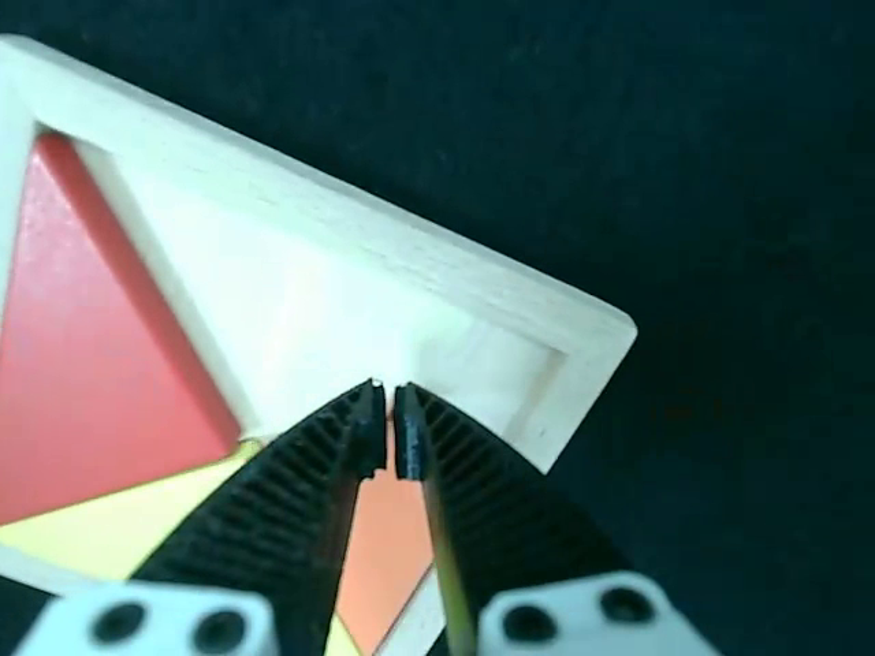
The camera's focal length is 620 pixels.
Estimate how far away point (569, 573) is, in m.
0.083
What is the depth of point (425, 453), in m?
0.110
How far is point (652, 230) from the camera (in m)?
0.119
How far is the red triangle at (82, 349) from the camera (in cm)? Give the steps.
Physical size ≈ 7.5 cm
Opposite edges: (28, 166), (123, 487)
Apparent size = √((123 − 28)² + (487 − 166)²) = 335 px
Depth = focal length × physical size ÷ apparent size = 620 × 7.5 ÷ 335 = 13.9 cm
